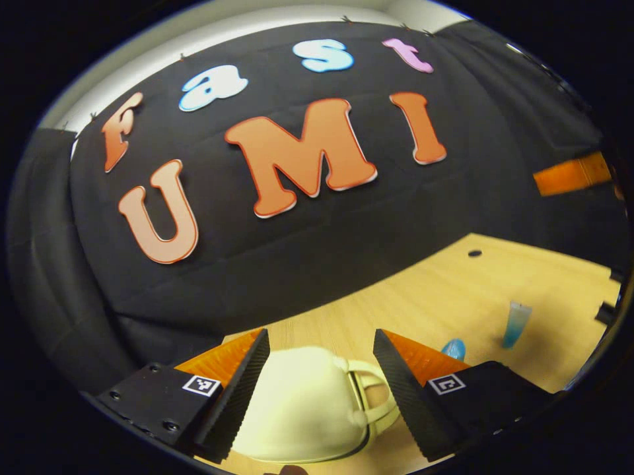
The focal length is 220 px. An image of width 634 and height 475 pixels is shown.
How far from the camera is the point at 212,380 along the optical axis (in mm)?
61

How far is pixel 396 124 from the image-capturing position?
0.571m

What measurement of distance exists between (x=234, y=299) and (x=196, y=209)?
1.161 ft

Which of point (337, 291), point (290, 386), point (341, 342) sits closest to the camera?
point (290, 386)

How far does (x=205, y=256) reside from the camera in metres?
0.591

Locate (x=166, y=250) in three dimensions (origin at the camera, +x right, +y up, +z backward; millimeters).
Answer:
(-484, -44, -556)

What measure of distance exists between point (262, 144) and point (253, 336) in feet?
1.838

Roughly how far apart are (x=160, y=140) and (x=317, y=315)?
33.62 inches

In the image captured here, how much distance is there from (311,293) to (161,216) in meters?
0.580

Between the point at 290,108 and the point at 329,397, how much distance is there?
0.765 meters

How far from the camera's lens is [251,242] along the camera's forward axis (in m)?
0.614

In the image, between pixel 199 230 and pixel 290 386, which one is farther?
pixel 199 230

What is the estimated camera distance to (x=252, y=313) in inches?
26.54

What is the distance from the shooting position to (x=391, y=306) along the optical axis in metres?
0.572

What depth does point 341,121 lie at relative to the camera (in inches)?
21.22

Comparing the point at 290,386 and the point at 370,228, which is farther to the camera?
the point at 370,228

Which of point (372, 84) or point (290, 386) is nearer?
point (290, 386)

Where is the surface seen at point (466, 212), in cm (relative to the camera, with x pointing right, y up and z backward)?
(60.9, 12.1, -70.1)

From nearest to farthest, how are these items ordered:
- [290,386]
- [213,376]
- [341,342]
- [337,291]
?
[213,376]
[290,386]
[341,342]
[337,291]

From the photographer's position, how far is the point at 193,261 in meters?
0.584

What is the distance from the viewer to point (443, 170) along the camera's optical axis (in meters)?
0.636

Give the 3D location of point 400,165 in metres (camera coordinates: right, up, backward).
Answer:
(0.270, 0.266, -0.613)

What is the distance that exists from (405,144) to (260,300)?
0.772 meters
